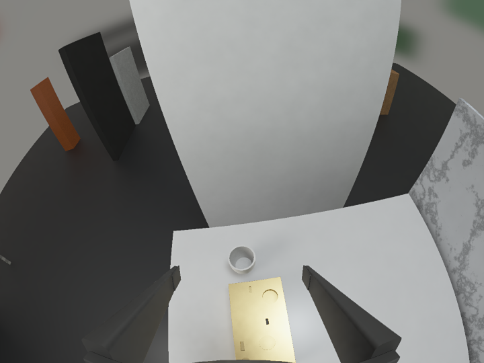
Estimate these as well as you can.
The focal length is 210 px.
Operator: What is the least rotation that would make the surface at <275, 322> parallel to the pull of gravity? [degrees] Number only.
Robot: 90
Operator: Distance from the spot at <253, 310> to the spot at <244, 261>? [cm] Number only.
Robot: 11.7
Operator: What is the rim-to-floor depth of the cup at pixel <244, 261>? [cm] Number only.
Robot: 4.6
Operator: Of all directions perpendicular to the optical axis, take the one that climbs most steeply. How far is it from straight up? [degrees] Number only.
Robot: 48
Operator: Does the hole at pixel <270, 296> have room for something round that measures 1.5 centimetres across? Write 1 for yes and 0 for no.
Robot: 1
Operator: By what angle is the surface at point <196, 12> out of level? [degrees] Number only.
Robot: 90
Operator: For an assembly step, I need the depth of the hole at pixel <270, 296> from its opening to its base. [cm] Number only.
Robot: 1.5
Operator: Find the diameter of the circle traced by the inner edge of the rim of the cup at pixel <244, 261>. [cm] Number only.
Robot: 4.8
